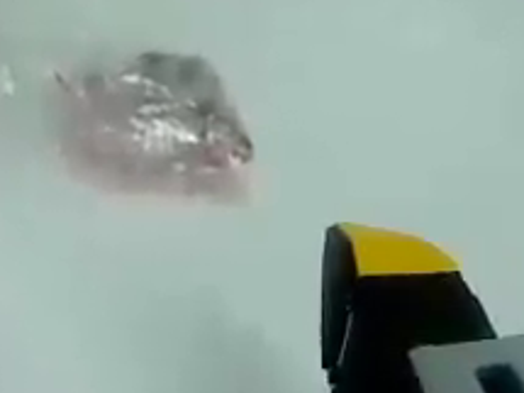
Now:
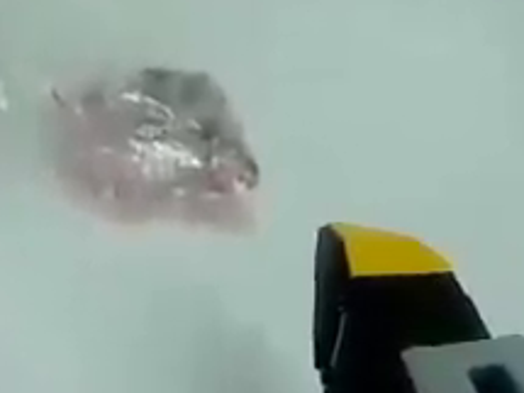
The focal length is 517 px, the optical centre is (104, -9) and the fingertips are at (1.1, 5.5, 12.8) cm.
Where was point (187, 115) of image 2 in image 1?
[184, 95]
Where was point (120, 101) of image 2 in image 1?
[120, 83]
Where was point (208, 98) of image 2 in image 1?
[203, 79]
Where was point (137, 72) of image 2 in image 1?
[135, 56]
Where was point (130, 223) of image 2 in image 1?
[131, 194]
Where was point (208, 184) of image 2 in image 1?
[205, 159]
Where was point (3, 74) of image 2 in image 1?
[8, 59]
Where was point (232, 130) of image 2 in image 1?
[227, 109]
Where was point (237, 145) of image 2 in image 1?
[231, 122]
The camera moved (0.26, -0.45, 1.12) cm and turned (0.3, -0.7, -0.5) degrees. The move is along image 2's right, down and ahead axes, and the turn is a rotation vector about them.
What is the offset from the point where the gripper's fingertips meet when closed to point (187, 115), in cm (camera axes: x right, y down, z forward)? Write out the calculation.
Match in image 1: (184, 95)
Lens distortion: too large to triangulate
Depth by eye ≈ 20.1 cm
Right of the camera ≈ 3.3 cm
Down from the camera ≈ 5.0 cm
Offset = (right, down, depth) − fingertips = (3.3, 5.0, 20.1) − (1.1, 5.5, 12.8) = (2.2, -0.5, 7.3) cm
Between the fingers? no
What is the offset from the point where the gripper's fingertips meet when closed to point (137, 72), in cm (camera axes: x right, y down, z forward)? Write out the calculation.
Match in image 1: (135, 56)
Lens distortion: small
Corrected for the turn = (135, 56) rotated by (-0.3, 0.7, 0.5) degrees = (141, 59)
Disparity in y = 59 − 72 = -13 px
Pixels from centre = 59 − (-9) = 68 px
Depth = (focal length × move down − pixels from centre × move ahead) / disparity = (517 × (-0.45) − 68 × 1.12) / (-13) = (-232.65 − 76.16) / (-13) = -308.81 / (-13) = 23.8 cm
Right of the camera = (x − centre x) × depth / focal length = (137 − 104) × 23.8 / 517 = 1.5 cm
Down from the camera = (y − centre y) × depth / focal length = (72 − (-9)) × 23.8 / 517 = 3.7 cm
Offset = (right, down, depth) − fingertips = (1.5, 3.7, 23.8) − (1.1, 5.5, 12.8) = (0.4, -1.8, 11.0) cm
Between the fingers? no
